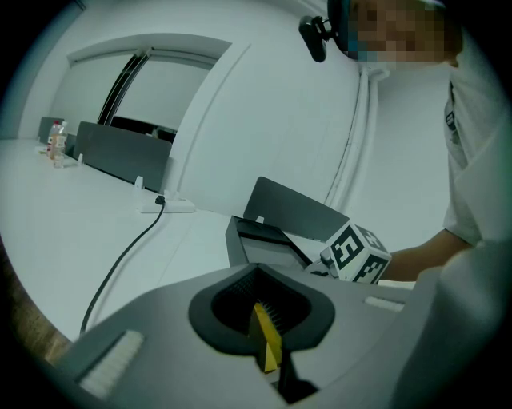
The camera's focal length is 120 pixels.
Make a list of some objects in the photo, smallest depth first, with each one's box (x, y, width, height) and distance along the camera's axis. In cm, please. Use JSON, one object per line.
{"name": "black open box", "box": [226, 216, 86, 54], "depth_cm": 32.0}
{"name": "white power strip", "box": [138, 199, 57, 14], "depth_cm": 43.5}
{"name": "gray desk divider panel", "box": [243, 177, 106, 65], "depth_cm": 64.7}

